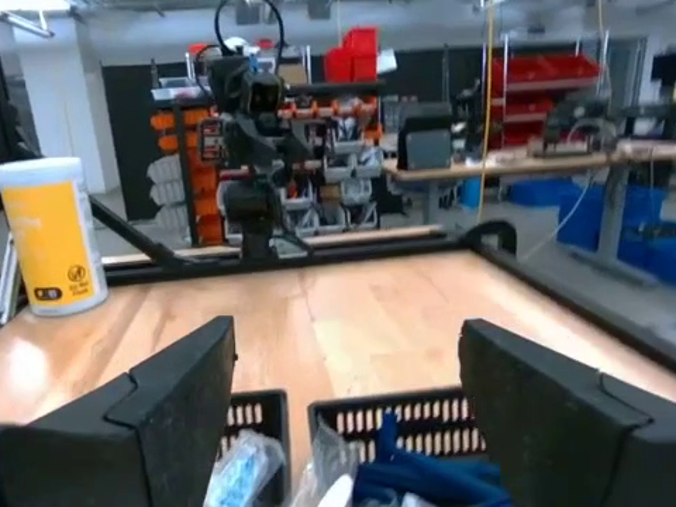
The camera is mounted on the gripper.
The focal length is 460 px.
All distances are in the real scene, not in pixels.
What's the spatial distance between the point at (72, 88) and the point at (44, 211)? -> 5.1 m
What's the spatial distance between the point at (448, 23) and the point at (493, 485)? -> 5.4 m
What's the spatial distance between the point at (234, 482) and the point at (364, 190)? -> 2.1 m
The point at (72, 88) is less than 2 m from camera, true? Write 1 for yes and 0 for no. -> 0
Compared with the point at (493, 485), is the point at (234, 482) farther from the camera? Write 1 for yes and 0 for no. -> 0
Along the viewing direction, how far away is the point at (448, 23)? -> 4.9 m
